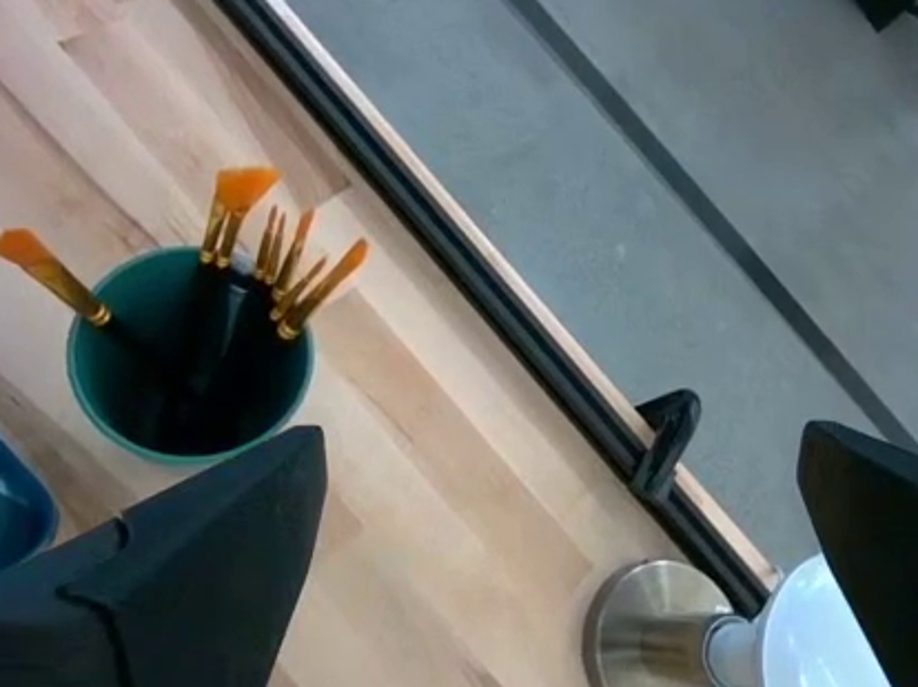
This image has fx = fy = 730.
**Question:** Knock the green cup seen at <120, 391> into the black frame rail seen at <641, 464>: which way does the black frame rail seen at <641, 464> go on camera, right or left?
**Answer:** Right.

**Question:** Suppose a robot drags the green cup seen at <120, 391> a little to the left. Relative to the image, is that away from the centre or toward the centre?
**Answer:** Away from the centre.

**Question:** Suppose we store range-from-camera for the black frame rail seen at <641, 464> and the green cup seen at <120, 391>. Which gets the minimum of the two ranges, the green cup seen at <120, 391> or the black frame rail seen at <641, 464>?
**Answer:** The green cup.

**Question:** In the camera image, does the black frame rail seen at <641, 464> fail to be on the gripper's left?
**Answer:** Yes.

